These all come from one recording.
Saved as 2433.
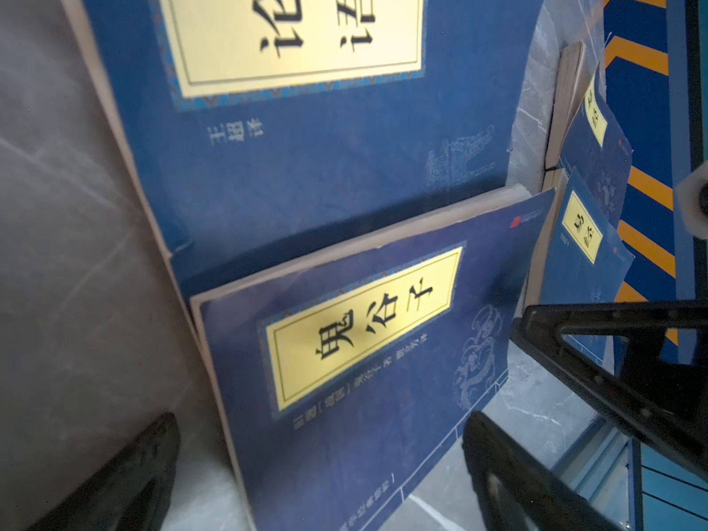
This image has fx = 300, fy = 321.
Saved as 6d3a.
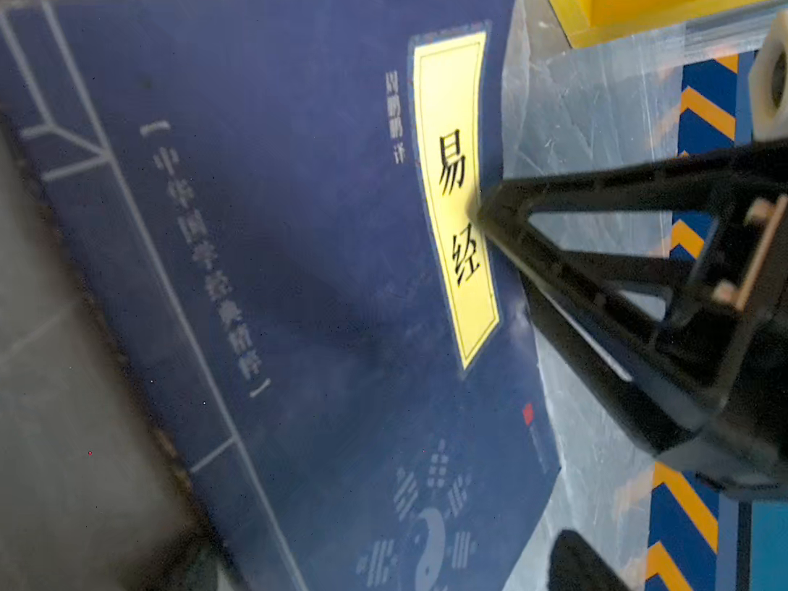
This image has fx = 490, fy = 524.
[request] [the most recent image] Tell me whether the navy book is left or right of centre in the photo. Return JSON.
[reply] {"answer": "left"}
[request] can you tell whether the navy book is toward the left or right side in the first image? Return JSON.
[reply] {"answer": "right"}
